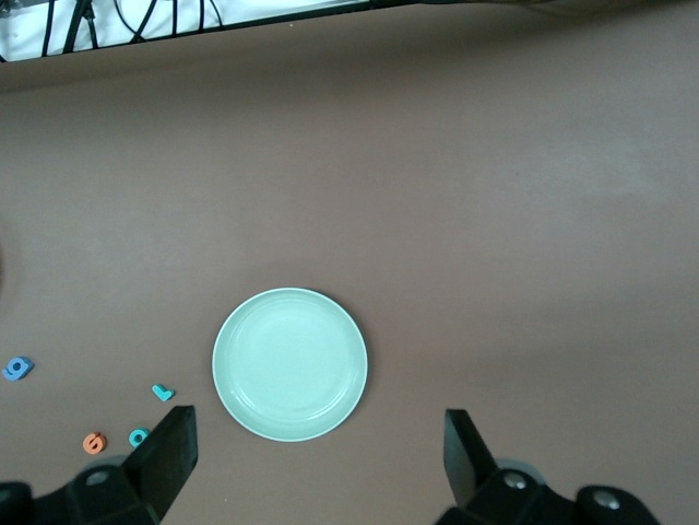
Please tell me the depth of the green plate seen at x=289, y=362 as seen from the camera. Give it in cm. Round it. It's about 56 centimetres away.
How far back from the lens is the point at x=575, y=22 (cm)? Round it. It's 56 centimetres away.
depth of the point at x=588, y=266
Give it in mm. 561 millimetres from the camera.
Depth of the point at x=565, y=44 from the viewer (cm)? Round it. Roughly 56 centimetres.
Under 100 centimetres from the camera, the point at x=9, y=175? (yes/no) yes
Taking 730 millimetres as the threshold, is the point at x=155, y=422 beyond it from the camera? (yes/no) no
